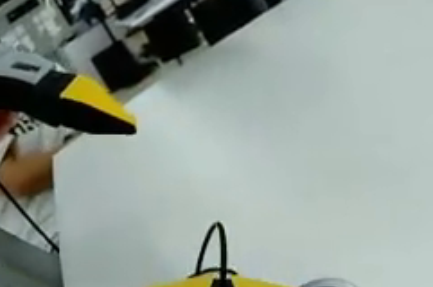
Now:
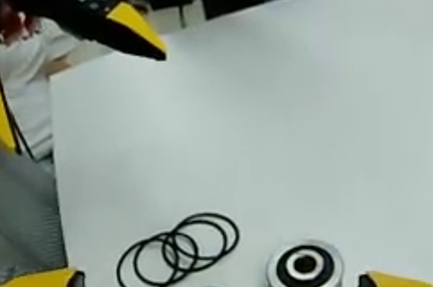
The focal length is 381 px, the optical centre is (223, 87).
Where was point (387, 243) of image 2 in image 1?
[425, 252]
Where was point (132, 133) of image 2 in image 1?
[131, 196]
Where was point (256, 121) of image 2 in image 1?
[254, 148]
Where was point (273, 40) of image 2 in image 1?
[263, 56]
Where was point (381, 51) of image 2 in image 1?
[376, 31]
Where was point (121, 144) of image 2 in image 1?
[121, 210]
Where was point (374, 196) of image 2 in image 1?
[399, 198]
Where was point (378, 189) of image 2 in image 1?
[402, 188]
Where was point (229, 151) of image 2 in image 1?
[229, 190]
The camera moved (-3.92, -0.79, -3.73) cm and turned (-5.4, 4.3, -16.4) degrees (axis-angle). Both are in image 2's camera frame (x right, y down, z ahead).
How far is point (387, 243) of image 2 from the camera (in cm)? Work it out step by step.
Match in image 1: (425, 252)
Lens distortion: too large to triangulate
Depth by eye ≈ 20.3 cm
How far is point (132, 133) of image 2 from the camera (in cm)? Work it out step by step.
Match in image 1: (131, 196)
Lens distortion: too large to triangulate
Depth by eye ≈ 36.9 cm
